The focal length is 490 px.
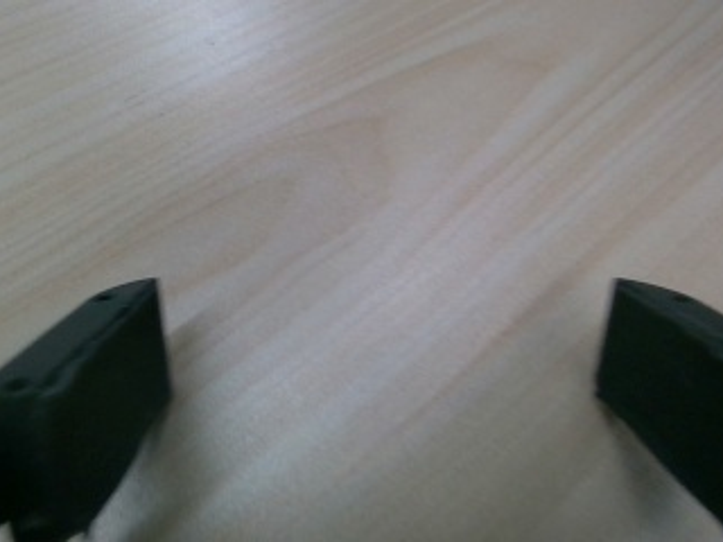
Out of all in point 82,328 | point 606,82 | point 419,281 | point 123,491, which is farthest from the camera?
point 606,82

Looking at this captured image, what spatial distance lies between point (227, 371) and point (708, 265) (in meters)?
0.110

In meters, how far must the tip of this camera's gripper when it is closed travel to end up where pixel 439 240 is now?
0.020

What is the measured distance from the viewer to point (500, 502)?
0.091m

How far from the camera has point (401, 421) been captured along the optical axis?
0.315ft

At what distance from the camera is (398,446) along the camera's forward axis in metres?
0.094

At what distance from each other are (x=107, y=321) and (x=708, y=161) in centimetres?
14.3

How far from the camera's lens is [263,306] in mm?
105

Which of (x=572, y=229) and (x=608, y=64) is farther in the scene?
(x=608, y=64)

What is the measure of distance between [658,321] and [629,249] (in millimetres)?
46

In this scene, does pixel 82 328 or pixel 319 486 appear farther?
pixel 319 486

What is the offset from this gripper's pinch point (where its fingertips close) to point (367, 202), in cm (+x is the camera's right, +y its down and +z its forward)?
(-0.2, -2.3, 0.6)

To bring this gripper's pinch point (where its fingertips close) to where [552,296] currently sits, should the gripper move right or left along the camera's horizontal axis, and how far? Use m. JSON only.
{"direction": "right", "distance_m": 0.038}

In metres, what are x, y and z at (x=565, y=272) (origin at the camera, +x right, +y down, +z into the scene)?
(0.046, 0.000, 0.113)

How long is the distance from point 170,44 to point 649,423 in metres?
0.149

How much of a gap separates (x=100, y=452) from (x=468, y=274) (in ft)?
0.261

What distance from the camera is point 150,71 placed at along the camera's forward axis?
13.4 cm

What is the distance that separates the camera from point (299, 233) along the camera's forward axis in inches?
4.47

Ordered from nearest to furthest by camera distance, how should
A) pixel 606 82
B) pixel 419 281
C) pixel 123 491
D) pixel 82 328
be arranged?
1. pixel 82 328
2. pixel 123 491
3. pixel 419 281
4. pixel 606 82

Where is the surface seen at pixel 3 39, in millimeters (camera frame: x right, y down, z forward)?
(-107, -69, 138)

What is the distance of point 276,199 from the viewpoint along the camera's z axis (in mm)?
117

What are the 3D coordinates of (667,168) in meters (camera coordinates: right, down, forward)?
(0.077, -0.026, 0.128)

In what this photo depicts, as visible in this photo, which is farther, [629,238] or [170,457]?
[629,238]

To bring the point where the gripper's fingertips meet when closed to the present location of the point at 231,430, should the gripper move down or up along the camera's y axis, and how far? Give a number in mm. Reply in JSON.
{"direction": "down", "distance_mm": 24}

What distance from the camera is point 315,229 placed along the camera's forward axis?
114 mm

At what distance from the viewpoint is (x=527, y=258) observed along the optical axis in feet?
0.374
